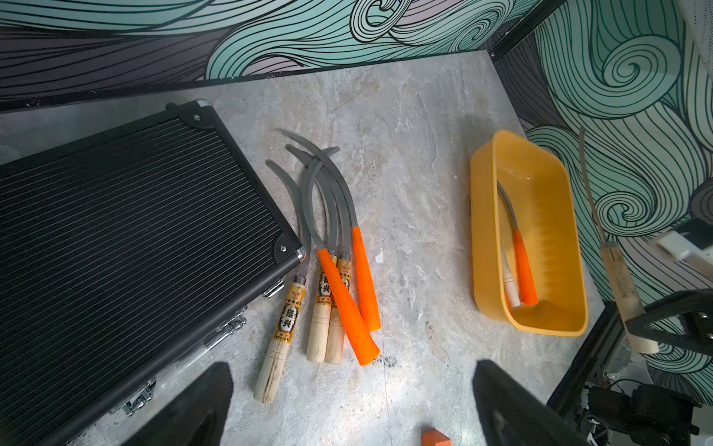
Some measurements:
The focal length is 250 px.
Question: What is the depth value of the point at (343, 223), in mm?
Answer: Estimated at 378 millimetres.

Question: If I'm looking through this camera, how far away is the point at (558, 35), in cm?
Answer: Around 59.5 centimetres.

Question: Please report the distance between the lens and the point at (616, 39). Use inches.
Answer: The camera is 21.0 inches from the point at (616, 39).

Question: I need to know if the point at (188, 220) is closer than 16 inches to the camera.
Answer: yes

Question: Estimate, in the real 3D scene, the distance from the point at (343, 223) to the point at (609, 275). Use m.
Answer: Around 0.379 metres, point to point.

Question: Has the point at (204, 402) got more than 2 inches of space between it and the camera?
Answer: yes

